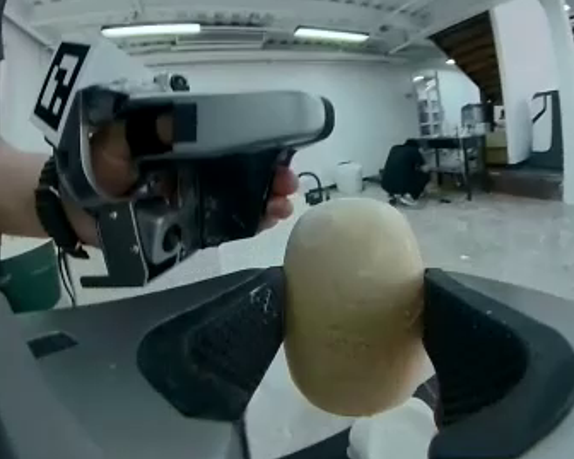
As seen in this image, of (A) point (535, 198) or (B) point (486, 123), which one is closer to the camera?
(A) point (535, 198)

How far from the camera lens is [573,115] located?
1452 millimetres

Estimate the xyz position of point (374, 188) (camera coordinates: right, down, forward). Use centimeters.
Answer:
(150.1, -66.3, 426.0)

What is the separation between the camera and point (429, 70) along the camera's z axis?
4.194 metres

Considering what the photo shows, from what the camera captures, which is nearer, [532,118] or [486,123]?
[532,118]

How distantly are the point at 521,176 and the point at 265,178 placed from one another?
3.722m

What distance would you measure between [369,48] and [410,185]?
2.785 m

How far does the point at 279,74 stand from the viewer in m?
3.905

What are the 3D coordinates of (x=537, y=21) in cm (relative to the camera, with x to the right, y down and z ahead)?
(357.8, -278.9, 176.4)

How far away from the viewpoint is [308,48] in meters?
3.657

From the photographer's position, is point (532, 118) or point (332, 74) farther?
point (332, 74)

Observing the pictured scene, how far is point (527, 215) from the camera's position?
2027 millimetres

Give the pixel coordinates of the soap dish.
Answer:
[393, 458]

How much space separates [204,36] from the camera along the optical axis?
2.854 meters

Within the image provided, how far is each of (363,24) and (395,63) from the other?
1.725 meters

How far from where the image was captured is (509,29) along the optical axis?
6.082 ft

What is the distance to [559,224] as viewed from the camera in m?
1.669

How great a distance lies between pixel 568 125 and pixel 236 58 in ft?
15.221
